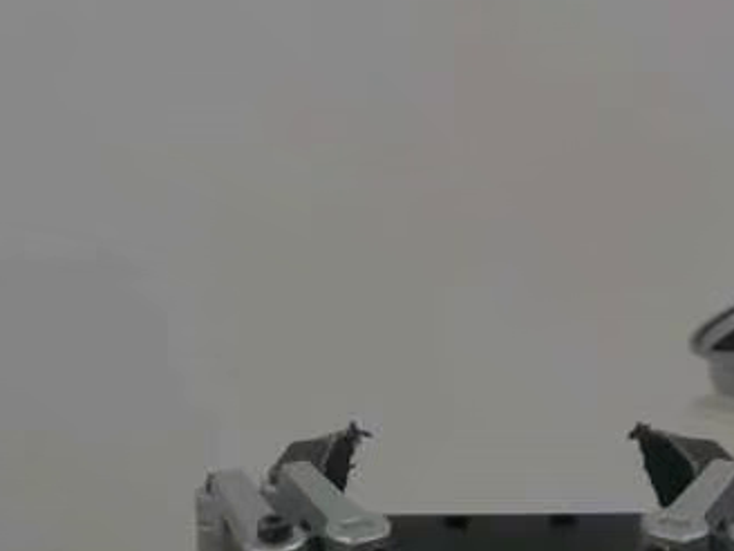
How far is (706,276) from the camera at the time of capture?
1.877ft

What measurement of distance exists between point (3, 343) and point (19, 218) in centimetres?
10.2

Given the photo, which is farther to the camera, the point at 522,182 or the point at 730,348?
the point at 522,182

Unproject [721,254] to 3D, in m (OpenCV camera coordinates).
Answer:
(0.291, -0.017, 0.572)

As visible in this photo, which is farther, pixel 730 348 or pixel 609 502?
pixel 609 502

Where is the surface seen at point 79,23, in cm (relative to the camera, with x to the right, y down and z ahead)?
(-22.6, -20.0, 61.5)

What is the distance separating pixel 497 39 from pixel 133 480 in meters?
0.463

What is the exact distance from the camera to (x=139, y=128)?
613mm

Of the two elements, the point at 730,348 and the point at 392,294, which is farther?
the point at 392,294

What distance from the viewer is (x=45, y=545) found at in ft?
2.092

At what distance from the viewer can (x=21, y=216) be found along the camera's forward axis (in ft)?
2.057

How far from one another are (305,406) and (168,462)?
0.121 meters

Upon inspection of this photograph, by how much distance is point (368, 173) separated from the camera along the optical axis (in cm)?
59.4

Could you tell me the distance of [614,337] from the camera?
1.899 feet

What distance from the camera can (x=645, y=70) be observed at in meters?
0.573

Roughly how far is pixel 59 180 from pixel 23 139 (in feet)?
0.141

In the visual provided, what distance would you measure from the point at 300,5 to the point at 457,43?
128 mm

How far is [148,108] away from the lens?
612 millimetres

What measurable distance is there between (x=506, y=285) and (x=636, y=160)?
147mm

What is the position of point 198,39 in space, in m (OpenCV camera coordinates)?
(-0.132, -0.188, 0.605)

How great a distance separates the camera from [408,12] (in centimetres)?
58.6
